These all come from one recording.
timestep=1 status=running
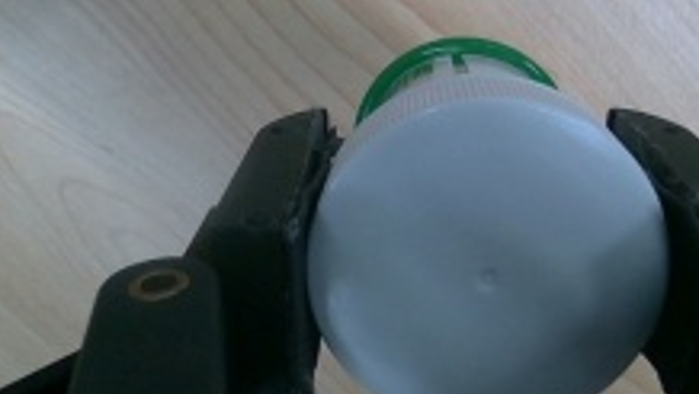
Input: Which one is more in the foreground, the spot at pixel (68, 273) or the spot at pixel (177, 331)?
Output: The spot at pixel (177, 331).
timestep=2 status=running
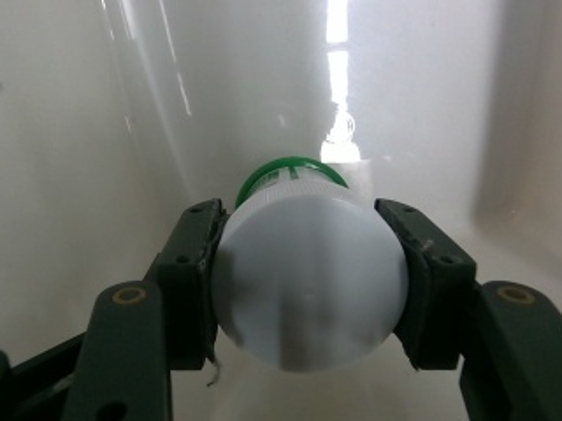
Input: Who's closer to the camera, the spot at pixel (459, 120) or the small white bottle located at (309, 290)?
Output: The small white bottle located at (309, 290).
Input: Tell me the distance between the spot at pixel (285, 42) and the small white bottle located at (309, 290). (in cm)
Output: 8.9 cm.
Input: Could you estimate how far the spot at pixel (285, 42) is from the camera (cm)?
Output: 13.0 cm.
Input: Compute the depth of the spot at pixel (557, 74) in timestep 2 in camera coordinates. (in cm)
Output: 13.9 cm.
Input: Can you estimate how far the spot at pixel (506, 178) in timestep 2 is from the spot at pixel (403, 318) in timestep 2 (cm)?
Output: 10.5 cm.
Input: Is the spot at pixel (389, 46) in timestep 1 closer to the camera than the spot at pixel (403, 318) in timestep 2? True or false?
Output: False.
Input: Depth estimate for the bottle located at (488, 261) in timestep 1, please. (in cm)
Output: 7.8 cm.
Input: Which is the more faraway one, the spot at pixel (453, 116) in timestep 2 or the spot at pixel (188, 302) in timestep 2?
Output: The spot at pixel (453, 116) in timestep 2.
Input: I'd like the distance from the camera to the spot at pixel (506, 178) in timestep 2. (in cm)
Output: 15.7 cm.
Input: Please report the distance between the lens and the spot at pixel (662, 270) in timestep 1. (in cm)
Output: 7.8 cm.
